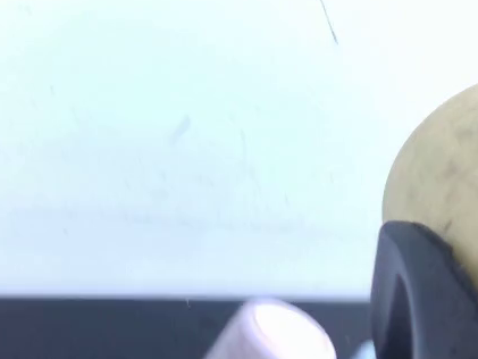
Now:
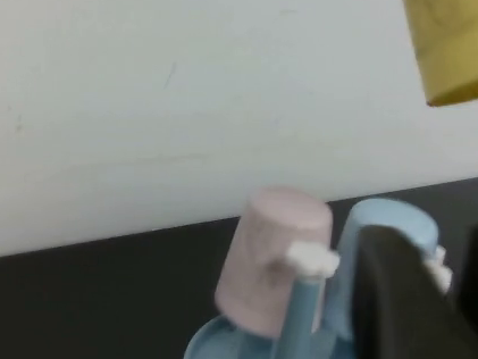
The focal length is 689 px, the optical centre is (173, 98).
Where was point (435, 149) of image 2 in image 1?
hidden
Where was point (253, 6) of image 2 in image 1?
[279, 78]
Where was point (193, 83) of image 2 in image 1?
[193, 148]
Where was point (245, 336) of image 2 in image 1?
out of view
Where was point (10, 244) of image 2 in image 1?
out of view
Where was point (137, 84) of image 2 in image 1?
[130, 136]
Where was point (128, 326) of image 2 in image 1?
out of view
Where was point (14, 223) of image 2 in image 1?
out of view
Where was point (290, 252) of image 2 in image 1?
out of view
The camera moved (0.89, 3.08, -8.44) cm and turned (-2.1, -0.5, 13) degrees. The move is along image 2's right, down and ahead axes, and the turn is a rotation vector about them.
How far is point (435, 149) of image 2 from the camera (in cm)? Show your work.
Match in image 1: hidden, so can't triangulate
Estimated depth ≈ 94.3 cm
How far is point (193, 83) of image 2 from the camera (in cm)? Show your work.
Match in image 1: (193, 148)
Lens distortion: small
With the camera's turn undone = (193, 148) rotated by (2.1, 0.5, -13) degrees = (207, 116)
Parallax in y = 116 - 83 = 33 px
Pixels from centre = 116 - 98 = 18 px
Depth = (focal length * move down - pixels from centre * move ahead) / parallax = (689 * 3.08 - 18 * (-8.44)) / 33 = (2122.12 - (-151.92)) / 33 = 2274.04 / 33 = 68.9 cm
